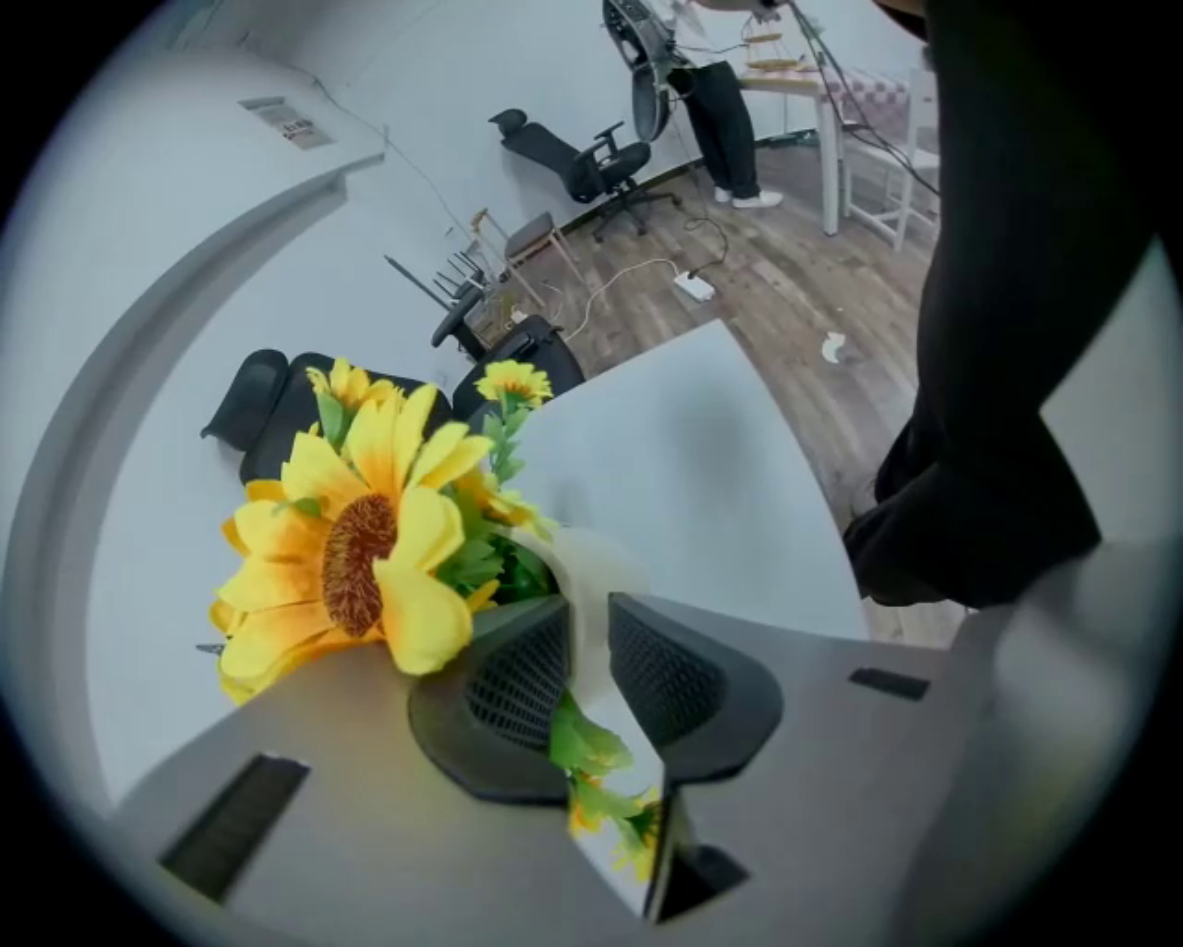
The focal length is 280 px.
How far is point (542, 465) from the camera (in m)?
0.213
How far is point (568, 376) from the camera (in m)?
0.674
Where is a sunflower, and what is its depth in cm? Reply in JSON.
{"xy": [511, 383], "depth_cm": 13.3}
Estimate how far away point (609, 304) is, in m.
1.365
